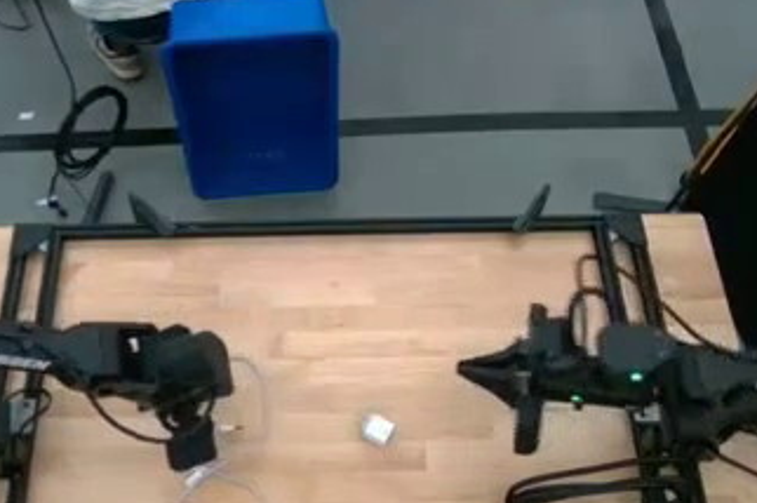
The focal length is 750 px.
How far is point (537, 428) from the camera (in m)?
0.80
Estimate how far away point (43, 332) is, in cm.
76.5
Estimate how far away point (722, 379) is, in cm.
79.4
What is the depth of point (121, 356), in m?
0.80
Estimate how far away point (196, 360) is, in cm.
83.2
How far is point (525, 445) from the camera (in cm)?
82.2
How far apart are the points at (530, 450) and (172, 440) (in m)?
0.43
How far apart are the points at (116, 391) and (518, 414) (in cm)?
43.5
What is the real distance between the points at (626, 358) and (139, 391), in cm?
51.2
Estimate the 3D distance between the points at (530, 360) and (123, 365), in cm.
46.3
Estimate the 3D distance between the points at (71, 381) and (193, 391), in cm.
16.7
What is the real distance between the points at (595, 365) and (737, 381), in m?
0.14
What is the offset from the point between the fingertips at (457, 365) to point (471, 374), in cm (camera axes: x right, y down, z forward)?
1.5, 1.1, -0.8
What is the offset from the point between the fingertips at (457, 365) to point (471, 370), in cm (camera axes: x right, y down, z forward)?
1.4, 0.5, -1.6
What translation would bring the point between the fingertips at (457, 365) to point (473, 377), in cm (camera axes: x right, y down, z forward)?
1.8, 1.4, -0.7
